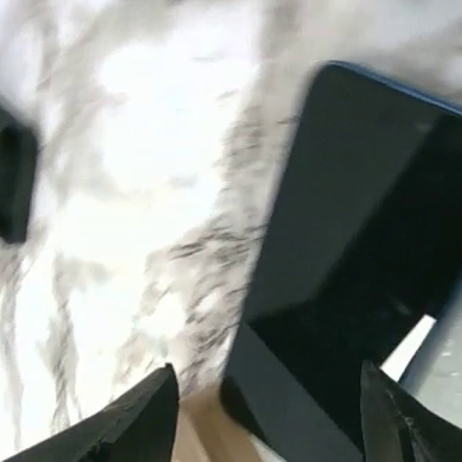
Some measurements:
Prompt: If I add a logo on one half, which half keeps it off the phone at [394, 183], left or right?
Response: Left.

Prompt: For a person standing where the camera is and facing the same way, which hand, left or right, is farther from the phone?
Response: Left.

